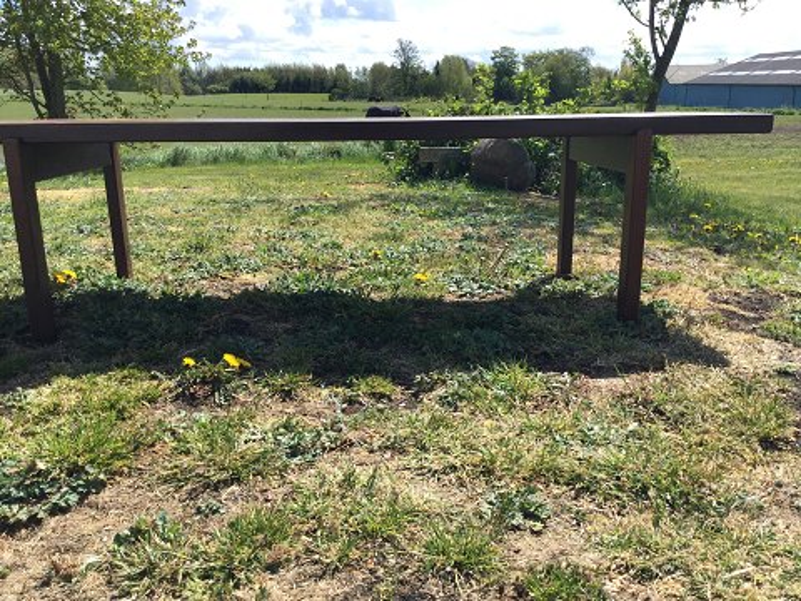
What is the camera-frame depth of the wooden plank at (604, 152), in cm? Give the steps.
Edge pixels: (569, 146), (631, 155)
Actual size across the line of sight ≈ 37.6 cm
Apparent size = √((631 − 569)² + (155 − 146)²) = 63 px
Focal length ≈ 690 px
Depth = focal length × actual size / apparent size = 690 × 37.6 / 63 = 411.8 cm
